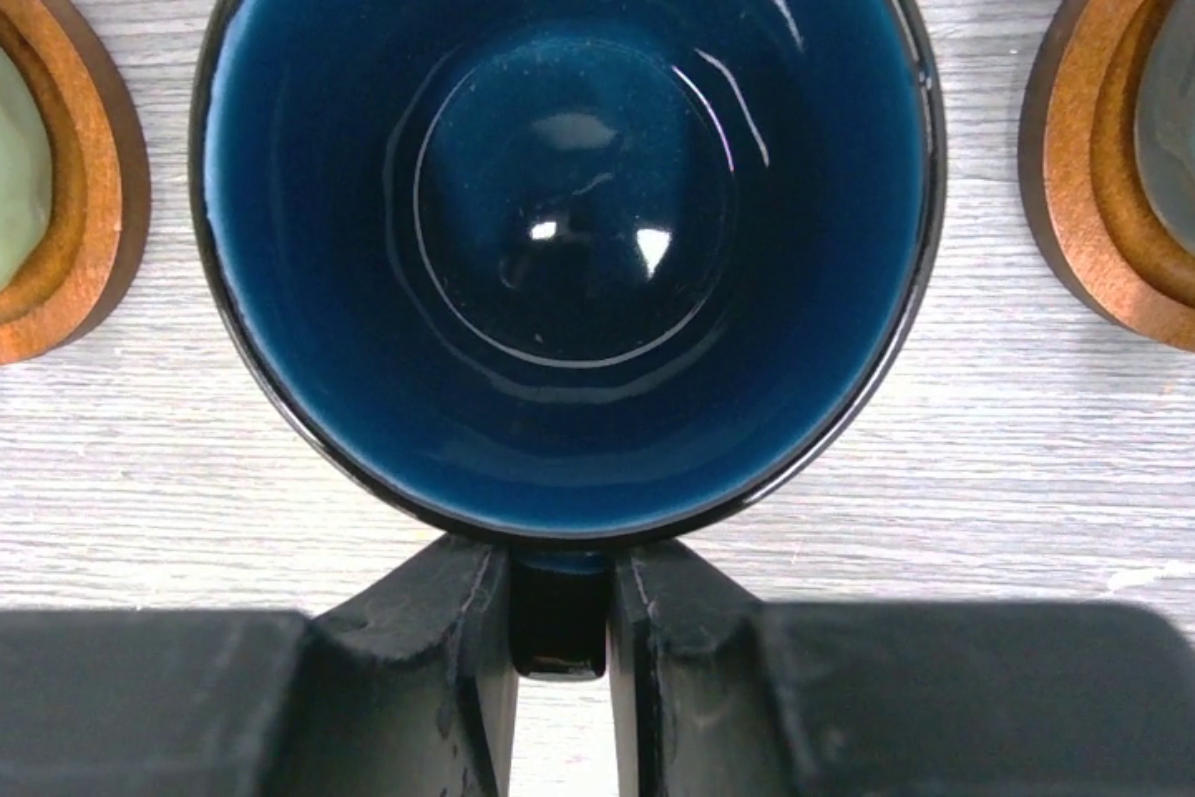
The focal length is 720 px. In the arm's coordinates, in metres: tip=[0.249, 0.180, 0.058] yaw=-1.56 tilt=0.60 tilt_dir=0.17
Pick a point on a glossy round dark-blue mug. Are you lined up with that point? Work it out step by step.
Glossy round dark-blue mug: at (568, 211)
Going straight down, the gripper lands at: (562, 494)
Offset right in the image ≈ 0.000 m
Offset up in the image ≈ 0.056 m
Image right, in the arm's axes = (cos(yaw), sin(yaw)) = (cos(-1.56), sin(-1.56)) = (0.011, -1.000)
Image up, in the arm's axes = (-sin(yaw), cos(yaw)) = (1.000, 0.011)
Move = offset right × image right + offset up × image up = 0.000 × (0.011, -1.000) + 0.056 × (1.000, 0.011) = (0.056, 0.001) m
Target = tip + move = (0.249, 0.180) + (0.056, 0.001) = (0.305, 0.181) m
Length of the move = √(0.056² + 0.001²) = 0.056 m
Lined up (within 0.02 m)? 0.056 ≥ 0.02, so no
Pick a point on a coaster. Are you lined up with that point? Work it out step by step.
Coaster: at (1121, 264)
Going straight down, the gripper lands at: (562, 494)
Offset right in the image ≈ 0.122 m
Offset up in the image ≈ 0.045 m
Image right, in the arm's axes = (cos(yaw), sin(yaw)) = (cos(-1.56), sin(-1.56)) = (0.011, -1.000)
Image up, in the arm's axes = (-sin(yaw), cos(yaw)) = (1.000, 0.011)
Move = offset right × image right + offset up × image up = 0.122 × (0.011, -1.000) + 0.045 × (1.000, 0.011) = (0.046, -0.122) m
Target = tip + move = (0.249, 0.180) + (0.046, -0.122) = (0.295, 0.058) m
Length of the move = √(0.046² + (-0.122)²) = 0.130 m
Lined up (within 0.02 m)? 0.130 ≥ 0.02, so no
